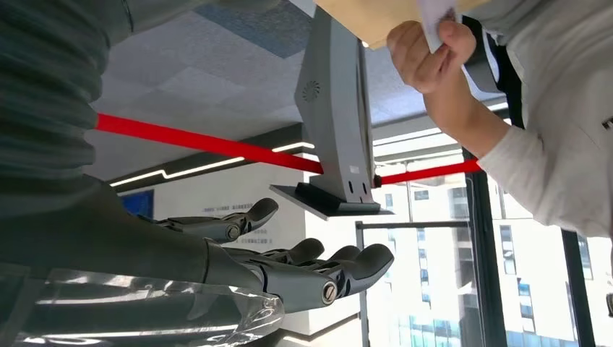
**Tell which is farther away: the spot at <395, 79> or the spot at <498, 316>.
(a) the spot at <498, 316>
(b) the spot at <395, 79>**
(a)

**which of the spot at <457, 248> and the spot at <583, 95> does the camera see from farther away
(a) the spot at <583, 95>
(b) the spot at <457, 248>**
(b)

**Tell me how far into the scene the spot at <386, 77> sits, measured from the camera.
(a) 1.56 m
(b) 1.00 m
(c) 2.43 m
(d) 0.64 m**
(c)

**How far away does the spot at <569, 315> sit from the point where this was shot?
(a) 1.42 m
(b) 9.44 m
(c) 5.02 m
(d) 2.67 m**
(d)

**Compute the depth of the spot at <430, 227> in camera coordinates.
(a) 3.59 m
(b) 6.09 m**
(a)

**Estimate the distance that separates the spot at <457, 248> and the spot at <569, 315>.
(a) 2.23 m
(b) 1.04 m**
(b)

